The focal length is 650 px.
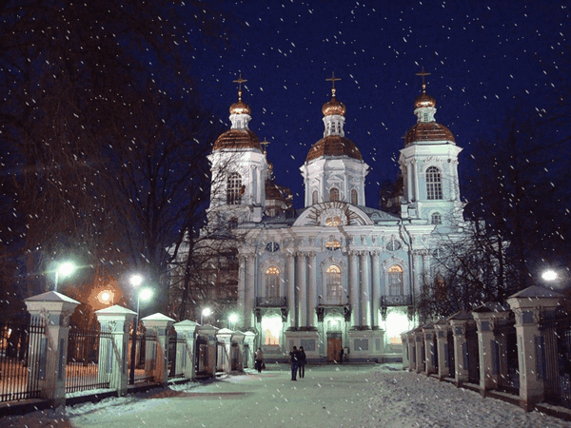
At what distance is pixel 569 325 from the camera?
10141mm

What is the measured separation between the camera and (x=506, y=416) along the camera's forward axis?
1055cm

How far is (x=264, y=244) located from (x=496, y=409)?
41.7m

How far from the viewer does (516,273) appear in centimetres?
2380

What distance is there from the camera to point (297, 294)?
168ft

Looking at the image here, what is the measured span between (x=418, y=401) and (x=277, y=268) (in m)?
39.5

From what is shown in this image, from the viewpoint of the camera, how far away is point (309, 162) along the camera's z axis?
58406 millimetres

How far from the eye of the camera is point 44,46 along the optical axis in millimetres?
7227

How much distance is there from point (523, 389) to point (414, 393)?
4752mm

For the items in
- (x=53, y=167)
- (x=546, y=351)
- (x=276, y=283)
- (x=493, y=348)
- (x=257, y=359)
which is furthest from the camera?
(x=276, y=283)

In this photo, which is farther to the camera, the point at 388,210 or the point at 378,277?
the point at 388,210

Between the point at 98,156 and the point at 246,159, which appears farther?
the point at 246,159

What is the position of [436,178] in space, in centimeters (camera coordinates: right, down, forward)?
(1267, -300, 5438)

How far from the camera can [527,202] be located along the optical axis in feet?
72.5

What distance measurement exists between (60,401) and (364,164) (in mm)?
48397

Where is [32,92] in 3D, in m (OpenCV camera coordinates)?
(-2.84, -1.36, 7.27)

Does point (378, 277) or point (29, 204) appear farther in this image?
point (378, 277)

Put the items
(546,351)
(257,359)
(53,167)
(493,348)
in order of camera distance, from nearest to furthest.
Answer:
(53,167) < (546,351) < (493,348) < (257,359)

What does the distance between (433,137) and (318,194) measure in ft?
36.5

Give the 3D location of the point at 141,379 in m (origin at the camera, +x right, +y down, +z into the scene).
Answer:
(-3.76, 4.30, 16.88)

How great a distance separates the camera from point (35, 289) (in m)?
30.9

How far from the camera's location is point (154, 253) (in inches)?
835

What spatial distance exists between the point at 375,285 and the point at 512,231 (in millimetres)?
28794
